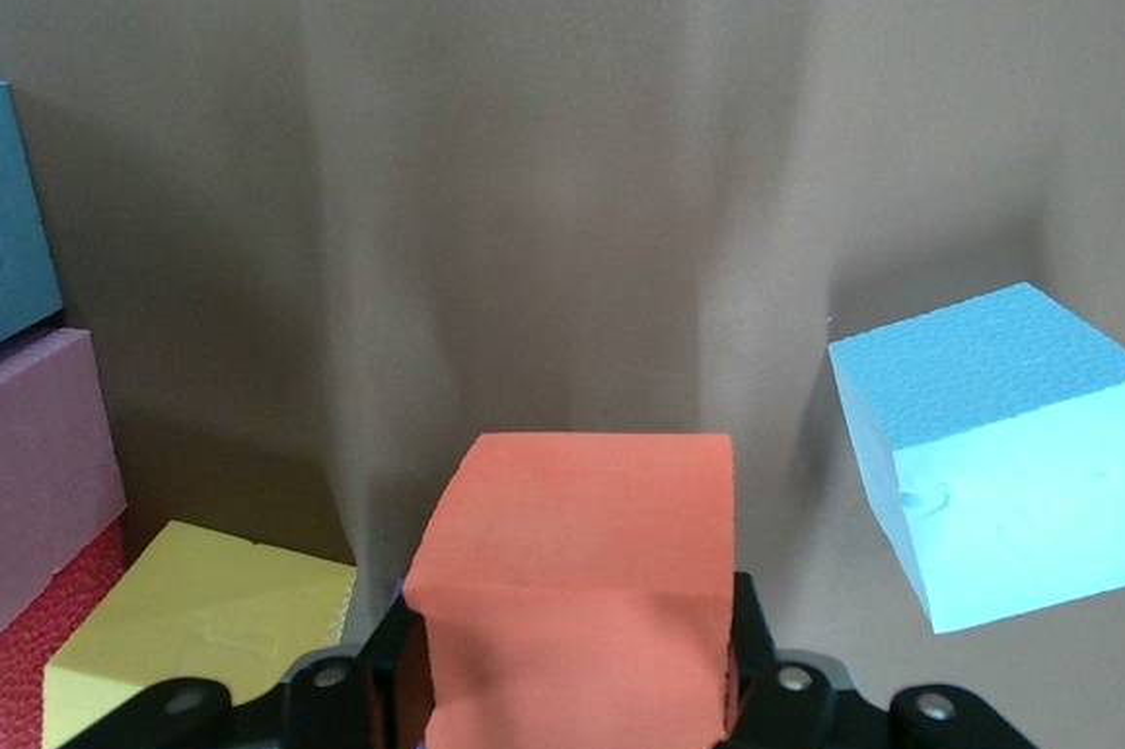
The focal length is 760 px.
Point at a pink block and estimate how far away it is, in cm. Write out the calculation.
Position in the image: (63, 493)
Edges: (62, 329), (62, 569)
Apparent span = 569 - 329 = 240 px
Physical span ≈ 6.8 cm
Depth = focal length × physical span / apparent span = 760 × 6.8 / 240 = 21.5 cm
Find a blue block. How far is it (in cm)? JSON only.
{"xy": [1005, 428], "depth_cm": 16.9}
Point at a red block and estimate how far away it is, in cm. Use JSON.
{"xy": [80, 586], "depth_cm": 22.8}
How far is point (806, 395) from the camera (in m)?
0.229
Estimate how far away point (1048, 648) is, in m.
0.275
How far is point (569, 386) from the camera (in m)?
0.226
